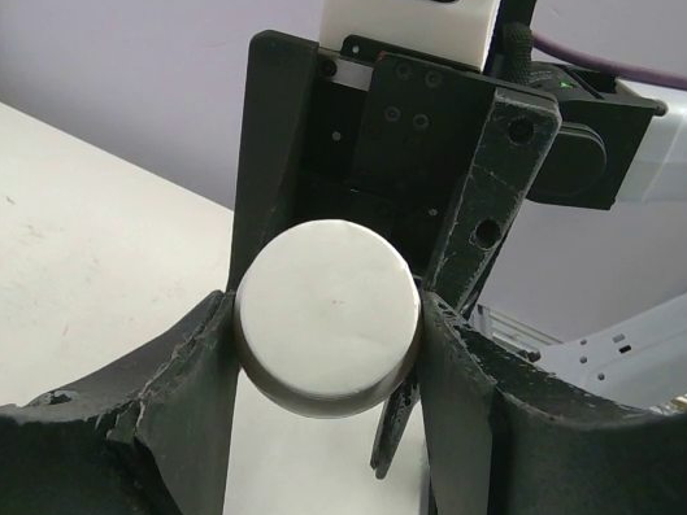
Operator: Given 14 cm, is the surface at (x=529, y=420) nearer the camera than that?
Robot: Yes
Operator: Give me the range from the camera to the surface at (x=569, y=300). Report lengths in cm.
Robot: 71.0 cm
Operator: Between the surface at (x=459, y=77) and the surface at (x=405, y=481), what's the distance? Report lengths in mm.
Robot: 395 mm
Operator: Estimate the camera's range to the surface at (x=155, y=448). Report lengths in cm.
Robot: 7.6 cm
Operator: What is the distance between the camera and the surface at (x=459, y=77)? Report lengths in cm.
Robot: 16.1 cm
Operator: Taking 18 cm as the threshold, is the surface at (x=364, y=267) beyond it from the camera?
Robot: No
